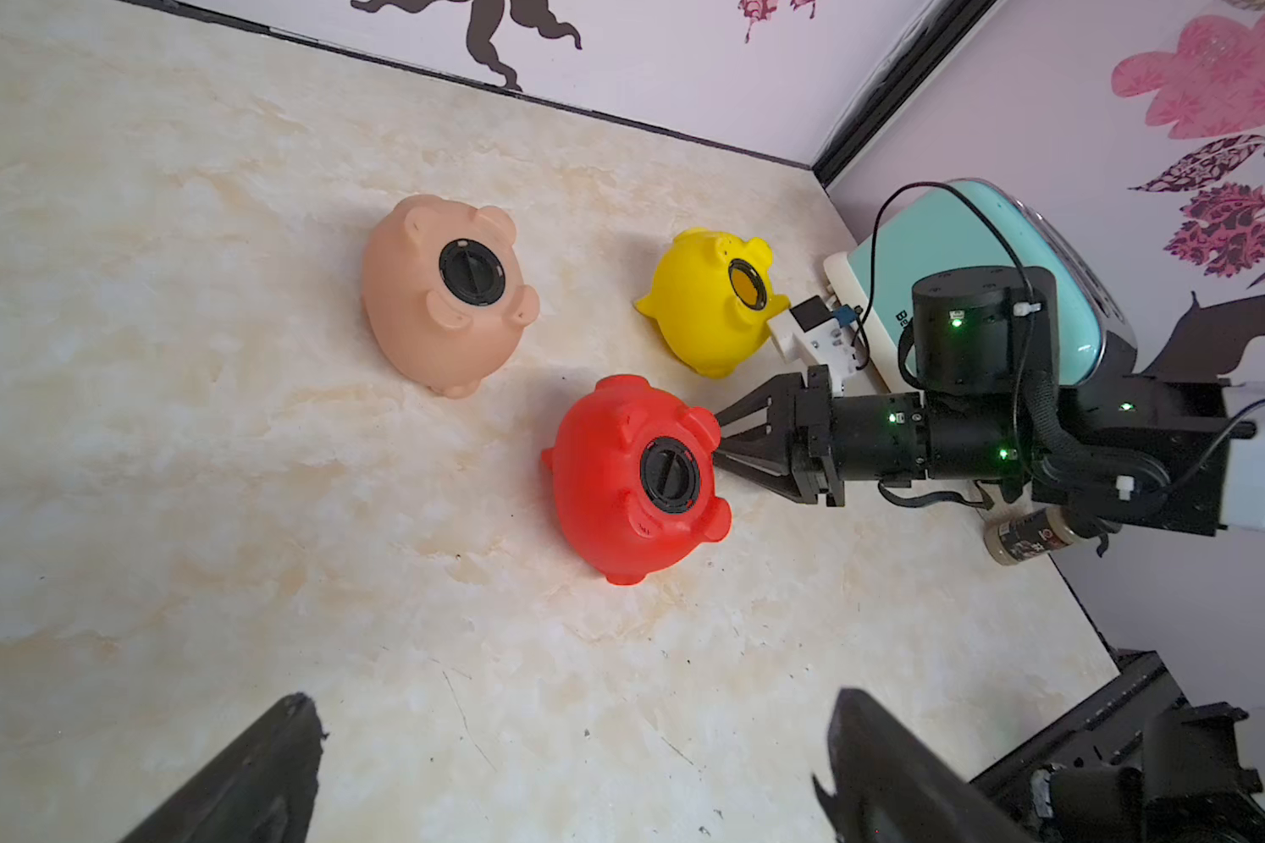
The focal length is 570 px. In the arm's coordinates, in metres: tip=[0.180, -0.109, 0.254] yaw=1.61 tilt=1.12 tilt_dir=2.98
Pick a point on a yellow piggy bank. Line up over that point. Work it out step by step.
Yellow piggy bank: at (711, 301)
Spot straight below the gripper: (375, 796)
Error right in the image ≈ 0.196 m
Error up in the image ≈ 0.317 m
Image right, in the arm's axes = (cos(yaw), sin(yaw)) = (cos(1.61), sin(1.61)) = (-0.039, 0.999)
Image up, in the arm's axes = (-sin(yaw), cos(yaw)) = (-0.999, -0.039)
Move = error right · image right + error up · image up = 0.196 · (-0.039, 0.999) + 0.317 · (-0.999, -0.039) = (-0.324, 0.183) m
New position = tip + move = (0.180, -0.109) + (-0.324, 0.183) = (-0.144, 0.074) m
Distance to move = √((-0.324)² + 0.183²) = 0.372 m
Lined up already (within 0.02 m)? 0.372 ≥ 0.02, so no
